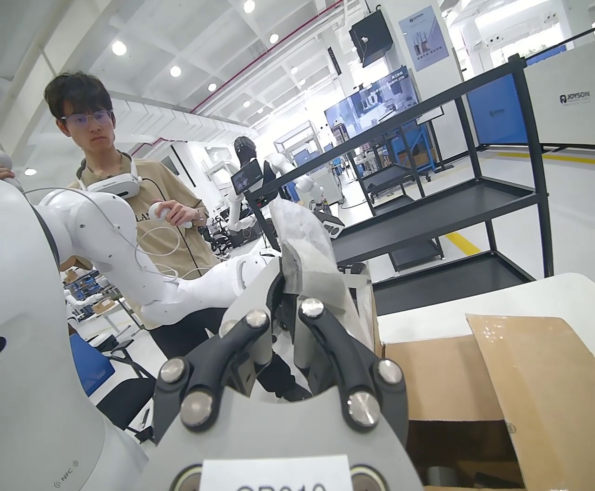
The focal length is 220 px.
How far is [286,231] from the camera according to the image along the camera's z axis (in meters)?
0.121

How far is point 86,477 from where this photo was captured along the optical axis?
280 millimetres

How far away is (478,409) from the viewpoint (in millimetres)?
217

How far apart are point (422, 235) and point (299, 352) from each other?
67.0cm

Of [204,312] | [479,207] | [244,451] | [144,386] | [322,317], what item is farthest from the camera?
[144,386]

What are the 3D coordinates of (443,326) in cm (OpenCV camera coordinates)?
(35.2, 18.6, 51.3)

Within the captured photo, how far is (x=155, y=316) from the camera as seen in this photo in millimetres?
537

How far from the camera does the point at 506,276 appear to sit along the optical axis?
772 mm

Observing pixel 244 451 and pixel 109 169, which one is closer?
pixel 244 451

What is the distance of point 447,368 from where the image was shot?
27.1cm

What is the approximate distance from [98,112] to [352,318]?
984 millimetres

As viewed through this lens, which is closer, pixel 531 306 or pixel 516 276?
pixel 531 306

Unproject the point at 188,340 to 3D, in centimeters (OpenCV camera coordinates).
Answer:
(-36.4, 32.7, 77.9)

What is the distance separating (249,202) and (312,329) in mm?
684

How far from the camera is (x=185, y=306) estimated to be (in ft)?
1.778

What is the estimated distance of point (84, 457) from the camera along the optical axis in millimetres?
290

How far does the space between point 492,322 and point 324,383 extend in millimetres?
317

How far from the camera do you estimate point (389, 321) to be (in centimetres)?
61.2

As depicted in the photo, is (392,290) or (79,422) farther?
(392,290)

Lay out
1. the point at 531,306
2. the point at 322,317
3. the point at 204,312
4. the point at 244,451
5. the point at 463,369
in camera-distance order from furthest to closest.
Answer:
the point at 204,312 > the point at 531,306 > the point at 463,369 > the point at 322,317 > the point at 244,451

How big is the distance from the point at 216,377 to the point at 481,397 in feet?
0.994

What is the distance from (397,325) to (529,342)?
1.180 feet

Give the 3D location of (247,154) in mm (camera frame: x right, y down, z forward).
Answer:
(-327, -657, 1586)
